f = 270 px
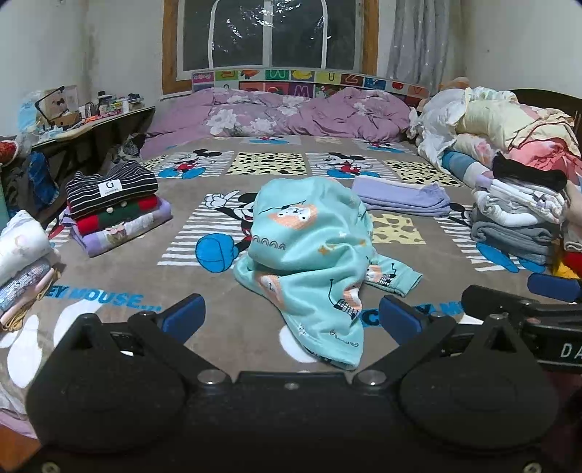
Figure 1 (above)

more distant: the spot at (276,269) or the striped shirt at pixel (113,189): the striped shirt at pixel (113,189)
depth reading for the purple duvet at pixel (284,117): 146.5 cm
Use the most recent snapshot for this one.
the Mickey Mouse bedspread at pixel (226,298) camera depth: 37.4 cm
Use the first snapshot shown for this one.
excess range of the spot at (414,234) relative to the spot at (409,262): 8.8 cm
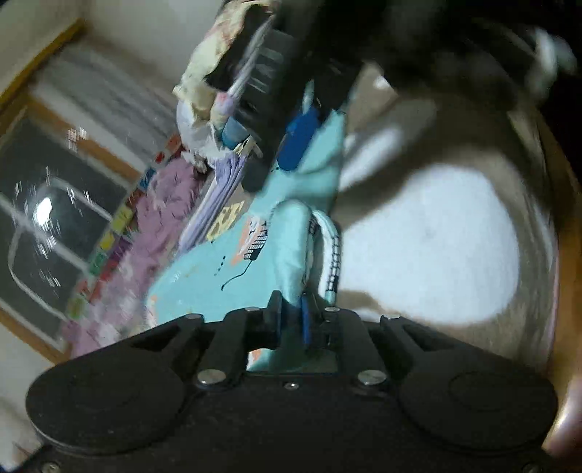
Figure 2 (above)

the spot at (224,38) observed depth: 67.5 cm
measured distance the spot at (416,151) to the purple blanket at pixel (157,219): 159.1 cm
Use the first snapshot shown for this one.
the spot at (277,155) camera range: 107.3 cm
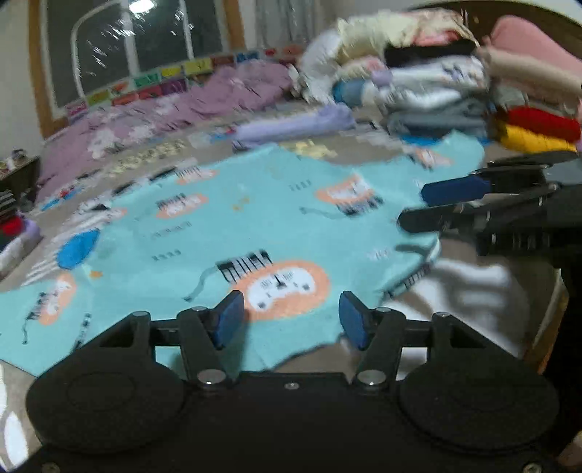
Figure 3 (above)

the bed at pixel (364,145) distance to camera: 44.9 cm
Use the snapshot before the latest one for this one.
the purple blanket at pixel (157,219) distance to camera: 147.3 cm
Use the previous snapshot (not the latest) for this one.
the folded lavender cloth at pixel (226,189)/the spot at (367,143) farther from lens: the folded lavender cloth at pixel (226,189)
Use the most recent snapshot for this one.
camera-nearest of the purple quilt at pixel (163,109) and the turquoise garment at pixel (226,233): the turquoise garment
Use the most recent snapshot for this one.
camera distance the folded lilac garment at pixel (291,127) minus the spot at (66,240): 24.9 cm
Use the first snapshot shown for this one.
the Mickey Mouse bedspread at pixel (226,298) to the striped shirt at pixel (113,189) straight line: 31.6 cm
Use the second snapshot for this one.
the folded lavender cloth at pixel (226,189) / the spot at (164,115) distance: 159.8 cm
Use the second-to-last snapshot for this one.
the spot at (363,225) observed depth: 16.1 cm
